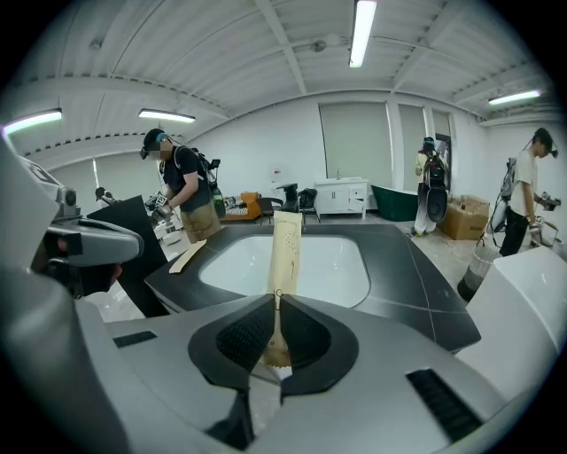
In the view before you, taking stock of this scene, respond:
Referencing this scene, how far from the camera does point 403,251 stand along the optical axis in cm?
30.0

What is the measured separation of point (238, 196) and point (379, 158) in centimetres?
363.3

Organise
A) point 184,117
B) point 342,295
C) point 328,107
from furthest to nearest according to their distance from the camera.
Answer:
point 328,107 → point 184,117 → point 342,295

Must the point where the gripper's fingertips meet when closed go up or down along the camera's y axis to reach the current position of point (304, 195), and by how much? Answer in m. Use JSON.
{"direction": "up", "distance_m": 0.687}

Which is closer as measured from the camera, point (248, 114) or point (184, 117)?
point (184, 117)

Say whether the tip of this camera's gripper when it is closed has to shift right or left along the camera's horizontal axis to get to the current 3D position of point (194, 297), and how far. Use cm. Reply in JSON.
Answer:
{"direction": "left", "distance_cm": 19.5}

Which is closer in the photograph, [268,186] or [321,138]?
[321,138]

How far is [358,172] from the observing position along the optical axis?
2.659 meters

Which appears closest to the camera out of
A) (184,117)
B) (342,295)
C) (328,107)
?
(342,295)

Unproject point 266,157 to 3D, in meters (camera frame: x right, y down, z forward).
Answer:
(-0.387, -1.681, 2.984)

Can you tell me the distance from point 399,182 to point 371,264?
3.361 m

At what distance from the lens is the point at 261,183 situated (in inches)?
128.18

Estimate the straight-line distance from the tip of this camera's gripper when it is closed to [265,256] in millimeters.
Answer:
353

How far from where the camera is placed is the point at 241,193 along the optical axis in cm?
346.4

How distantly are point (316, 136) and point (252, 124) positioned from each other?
157.8cm

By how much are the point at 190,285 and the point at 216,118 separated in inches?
162.34

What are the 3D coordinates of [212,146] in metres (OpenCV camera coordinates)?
(-1.969, -2.270, 3.180)

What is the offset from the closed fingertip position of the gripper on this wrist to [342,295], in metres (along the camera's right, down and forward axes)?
(0.128, 0.085, 0.135)

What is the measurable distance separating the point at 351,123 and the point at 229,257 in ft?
11.253

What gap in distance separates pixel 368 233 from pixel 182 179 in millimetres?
1332

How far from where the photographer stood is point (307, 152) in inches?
107.45

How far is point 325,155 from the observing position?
2.696 metres

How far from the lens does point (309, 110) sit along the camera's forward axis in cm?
234.9

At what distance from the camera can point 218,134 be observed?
3.004 m

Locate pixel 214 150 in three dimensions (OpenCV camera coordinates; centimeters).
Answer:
(-188.1, -215.5, 320.6)

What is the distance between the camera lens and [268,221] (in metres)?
3.138

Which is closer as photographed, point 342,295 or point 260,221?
point 342,295
